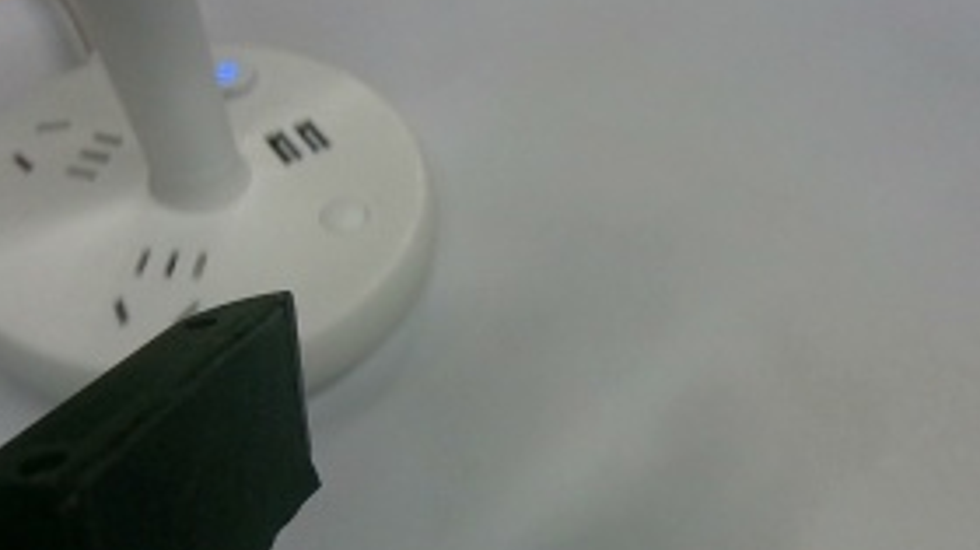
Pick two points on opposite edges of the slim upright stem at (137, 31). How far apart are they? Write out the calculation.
Actual size ≈ 2.3 cm
Opposite edges: (94, 51), (196, 6)
Size in the image = √((196 - 94)² + (51 - 6)²) = 111 px
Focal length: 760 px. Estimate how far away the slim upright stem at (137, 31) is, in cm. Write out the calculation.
Depth = focal length · actual size / size in the image = 760 · 2.3 / 111 = 15.7 cm
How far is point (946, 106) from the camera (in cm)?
32.7
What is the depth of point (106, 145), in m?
0.197
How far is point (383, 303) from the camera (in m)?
0.194
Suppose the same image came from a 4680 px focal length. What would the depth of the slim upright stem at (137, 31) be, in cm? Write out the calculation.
Depth = focal length · actual size / size in the image = 4680 · 2.3 / 111 = 97.0 cm
